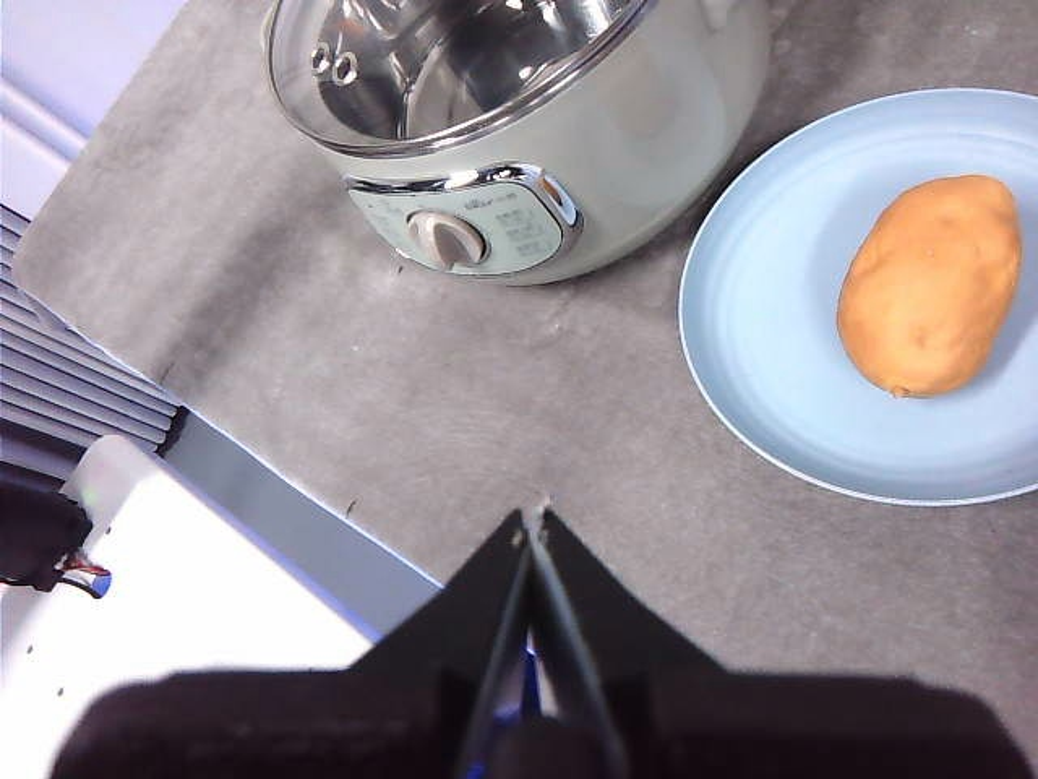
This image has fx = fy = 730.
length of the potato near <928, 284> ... 9.2 centimetres
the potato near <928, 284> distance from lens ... 28.0 centimetres
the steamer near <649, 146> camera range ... 33.5 centimetres
